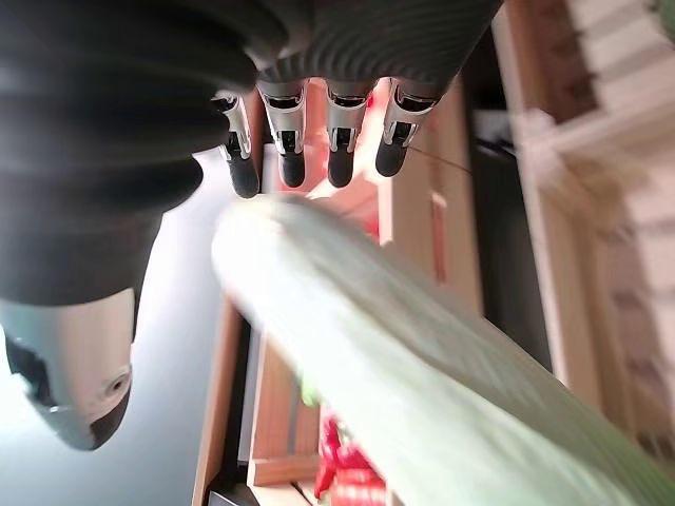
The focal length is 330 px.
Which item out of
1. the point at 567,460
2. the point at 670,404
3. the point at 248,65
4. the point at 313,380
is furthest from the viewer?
the point at 670,404

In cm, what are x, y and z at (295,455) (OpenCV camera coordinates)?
(-4.7, 35.2, 63.3)

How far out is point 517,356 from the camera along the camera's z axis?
13.7cm

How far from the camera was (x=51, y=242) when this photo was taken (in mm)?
59

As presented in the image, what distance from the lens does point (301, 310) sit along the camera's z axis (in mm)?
155

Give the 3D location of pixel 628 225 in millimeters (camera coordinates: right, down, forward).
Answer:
(396, -57, 432)

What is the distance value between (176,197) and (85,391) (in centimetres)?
4.9

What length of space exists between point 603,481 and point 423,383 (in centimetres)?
6.5

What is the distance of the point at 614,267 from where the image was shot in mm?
436

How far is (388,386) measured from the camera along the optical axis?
13.8cm

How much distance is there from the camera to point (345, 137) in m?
0.149

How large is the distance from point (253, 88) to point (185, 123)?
0.018 m

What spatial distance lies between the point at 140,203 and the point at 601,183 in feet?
1.668

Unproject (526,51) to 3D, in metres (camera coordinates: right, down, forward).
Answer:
(0.316, -0.335, 0.515)

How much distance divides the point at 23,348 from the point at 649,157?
1.670 ft

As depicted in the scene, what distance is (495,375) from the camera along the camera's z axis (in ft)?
0.428

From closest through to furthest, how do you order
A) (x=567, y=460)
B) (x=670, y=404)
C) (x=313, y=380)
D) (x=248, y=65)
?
1. (x=248, y=65)
2. (x=567, y=460)
3. (x=313, y=380)
4. (x=670, y=404)

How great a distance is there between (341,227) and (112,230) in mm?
119

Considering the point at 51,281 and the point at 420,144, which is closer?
the point at 51,281

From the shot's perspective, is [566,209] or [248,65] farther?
[566,209]

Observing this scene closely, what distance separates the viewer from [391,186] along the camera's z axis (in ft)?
1.274

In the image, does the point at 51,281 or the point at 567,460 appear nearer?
the point at 51,281

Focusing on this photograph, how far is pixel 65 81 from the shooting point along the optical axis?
4.6cm
